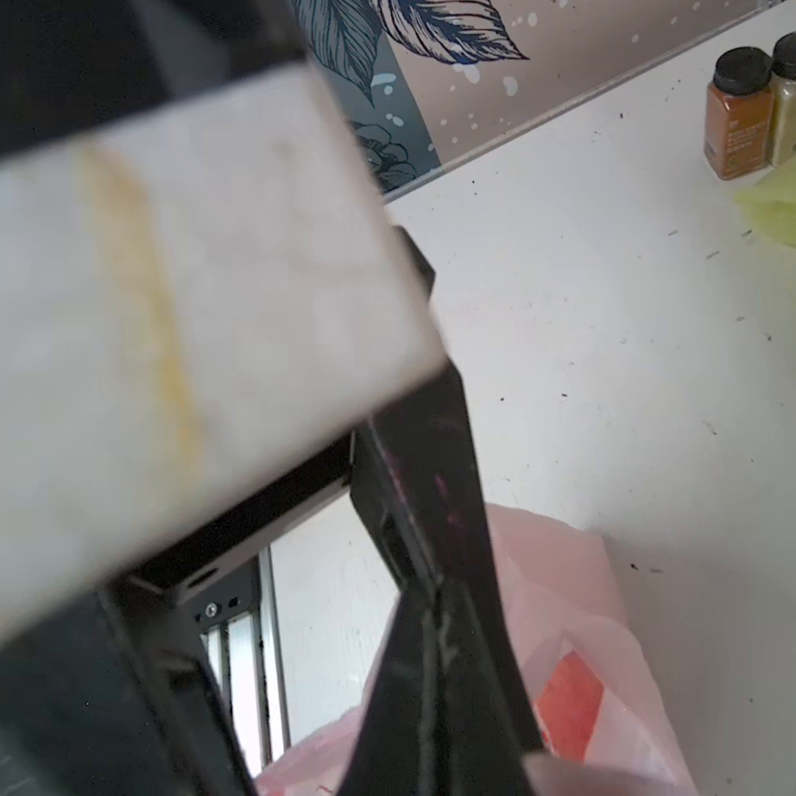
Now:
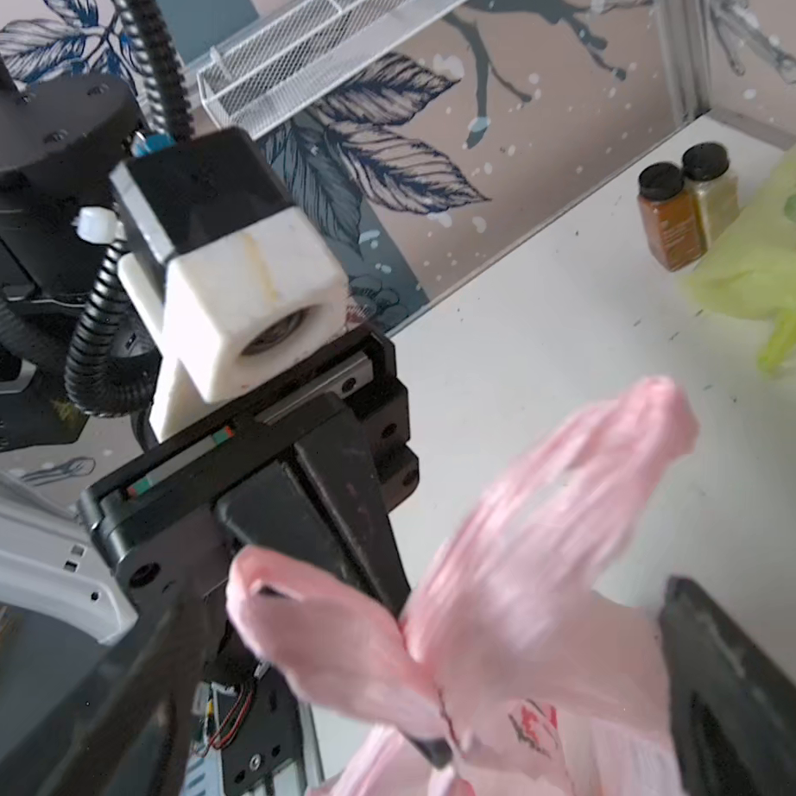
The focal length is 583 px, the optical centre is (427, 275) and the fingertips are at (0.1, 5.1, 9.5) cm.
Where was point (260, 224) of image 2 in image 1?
[169, 117]
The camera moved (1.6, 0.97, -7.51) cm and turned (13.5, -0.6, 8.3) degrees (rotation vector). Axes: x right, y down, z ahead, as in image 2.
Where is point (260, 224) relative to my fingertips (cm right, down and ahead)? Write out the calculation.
In image 1: (169, 117)
Lens distortion: small
With the camera's turn undone = (169, 117) rotated by (-13.5, 0.6, -8.3) degrees = (173, 295)
Disparity in x = 173 - 260 = -87 px
Pixels from centre = 173 - 427 = -254 px
Depth = (focal length · move right - pixels from centre · move ahead) / disparity = (583 · 1.6 - (-254) · (-7.51)) / (-87) = (932.8 - 1907.54) / (-87) = -974.74 / (-87) = 11.2 cm
Right of the camera = (x - centre x) · depth / focal length = (260 - 427) · 11.2 / 583 = -3.2 cm
Down from the camera = (y - centre y) · depth / focal length = (224 - 275) · 11.2 / 583 = -1.0 cm
From the fingertips = (right, down, depth) - fingertips = (-3.2, -1.0, 11.2) - (0.1, 5.1, 9.5) = (-3.3, -6.1, 1.7) cm
If I closed now, would that point be between the fingertips? no
